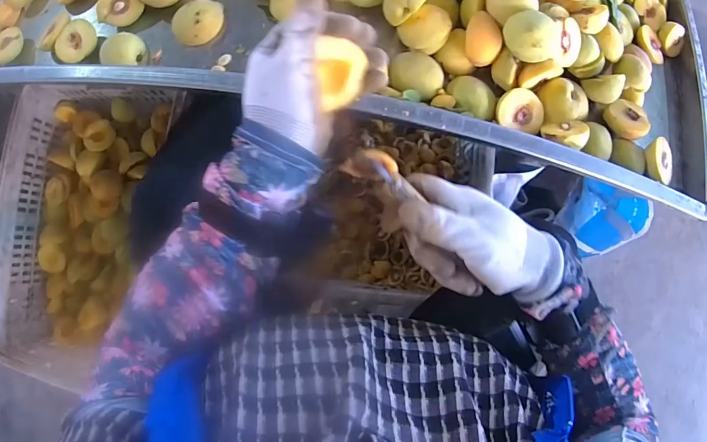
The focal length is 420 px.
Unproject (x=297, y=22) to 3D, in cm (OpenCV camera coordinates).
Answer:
(-3.5, -13.1, 25.0)

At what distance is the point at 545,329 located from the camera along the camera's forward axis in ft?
1.043

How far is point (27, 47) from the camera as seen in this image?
1.430ft

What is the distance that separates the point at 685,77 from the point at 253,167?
69.1 centimetres

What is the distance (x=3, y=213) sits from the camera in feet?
1.881

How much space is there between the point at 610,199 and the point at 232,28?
0.710m

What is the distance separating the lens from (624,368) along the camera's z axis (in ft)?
0.986

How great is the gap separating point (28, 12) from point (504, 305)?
75.9 centimetres

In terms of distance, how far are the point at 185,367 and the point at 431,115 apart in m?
0.317

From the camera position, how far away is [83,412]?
0.208 meters

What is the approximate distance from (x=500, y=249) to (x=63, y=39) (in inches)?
21.50

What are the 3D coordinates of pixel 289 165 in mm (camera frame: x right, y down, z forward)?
(-43, -38, 277)

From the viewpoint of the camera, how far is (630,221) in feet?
2.001

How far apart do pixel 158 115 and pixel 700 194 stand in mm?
915

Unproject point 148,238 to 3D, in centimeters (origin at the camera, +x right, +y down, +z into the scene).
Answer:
(-22.6, 1.6, 42.2)

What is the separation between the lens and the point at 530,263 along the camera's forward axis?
284mm

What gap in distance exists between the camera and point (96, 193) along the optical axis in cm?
66.1

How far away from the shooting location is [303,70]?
25.5 cm
